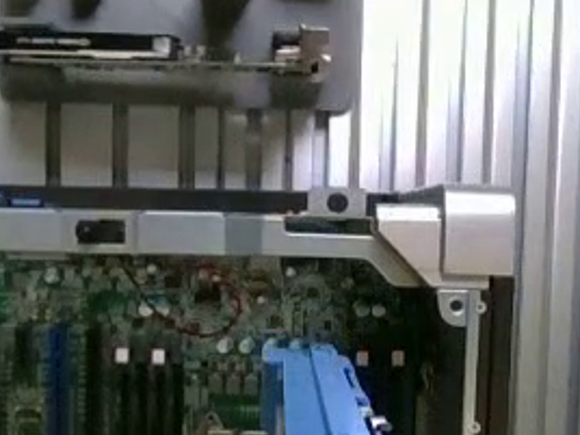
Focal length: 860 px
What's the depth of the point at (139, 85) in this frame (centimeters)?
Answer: 50.7 cm
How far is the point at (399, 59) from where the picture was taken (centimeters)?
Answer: 51.8 cm
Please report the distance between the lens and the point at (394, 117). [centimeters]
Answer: 51.7 cm
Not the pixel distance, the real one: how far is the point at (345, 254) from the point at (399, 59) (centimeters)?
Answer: 19.4 cm
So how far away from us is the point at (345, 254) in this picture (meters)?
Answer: 0.363 m
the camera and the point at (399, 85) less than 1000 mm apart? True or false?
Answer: true
